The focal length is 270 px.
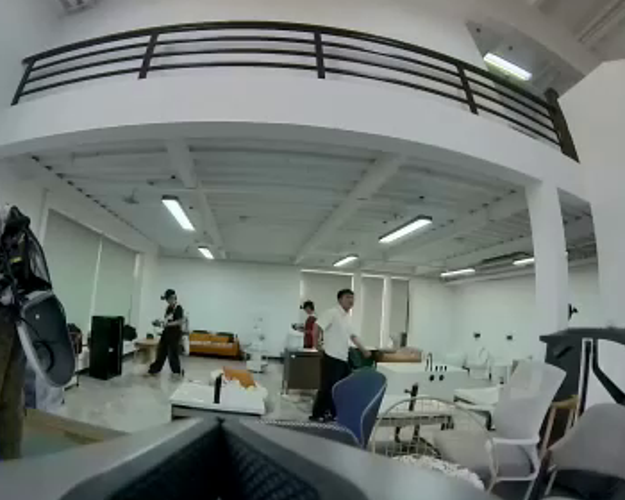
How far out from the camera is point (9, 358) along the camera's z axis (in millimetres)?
603

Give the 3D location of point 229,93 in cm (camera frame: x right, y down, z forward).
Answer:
(-53.2, -115.7, 181.8)

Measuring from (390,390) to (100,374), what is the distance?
4.640 m

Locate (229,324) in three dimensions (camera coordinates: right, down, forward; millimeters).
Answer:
(-1676, 1539, 5296)

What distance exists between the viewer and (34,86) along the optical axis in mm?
1663

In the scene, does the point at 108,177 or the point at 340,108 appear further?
the point at 108,177

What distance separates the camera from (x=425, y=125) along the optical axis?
2.129 m

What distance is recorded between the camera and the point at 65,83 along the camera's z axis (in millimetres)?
1720

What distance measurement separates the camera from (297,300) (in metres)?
5.708

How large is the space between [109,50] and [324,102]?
2.099 meters

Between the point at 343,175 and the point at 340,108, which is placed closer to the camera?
the point at 340,108

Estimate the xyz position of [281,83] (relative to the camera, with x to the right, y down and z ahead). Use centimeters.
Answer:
(-16.7, -124.6, 192.3)

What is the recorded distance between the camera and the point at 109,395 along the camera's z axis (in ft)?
8.306

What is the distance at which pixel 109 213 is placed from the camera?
3.910 meters

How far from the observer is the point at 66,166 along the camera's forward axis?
2.305 metres

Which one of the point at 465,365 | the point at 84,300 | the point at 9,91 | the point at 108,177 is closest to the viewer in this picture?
the point at 9,91

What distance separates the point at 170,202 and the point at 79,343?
2730 millimetres

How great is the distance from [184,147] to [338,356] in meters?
2.872

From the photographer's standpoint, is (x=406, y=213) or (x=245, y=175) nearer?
(x=245, y=175)

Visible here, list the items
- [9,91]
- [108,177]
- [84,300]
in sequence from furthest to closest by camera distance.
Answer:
[84,300] → [108,177] → [9,91]

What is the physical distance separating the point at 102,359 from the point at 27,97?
150.54 inches

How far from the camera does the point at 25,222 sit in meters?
0.715

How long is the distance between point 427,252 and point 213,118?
5.344 metres
